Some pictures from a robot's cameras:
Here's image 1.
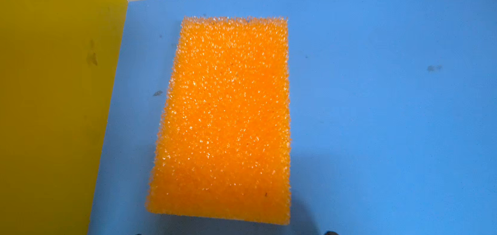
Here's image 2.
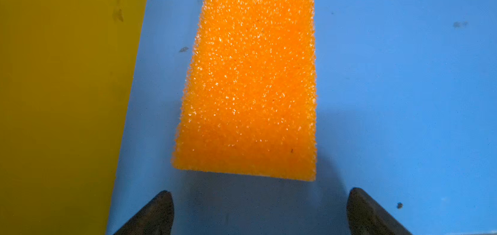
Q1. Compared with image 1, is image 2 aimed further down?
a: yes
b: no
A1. a

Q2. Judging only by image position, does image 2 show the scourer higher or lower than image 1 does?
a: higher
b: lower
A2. a

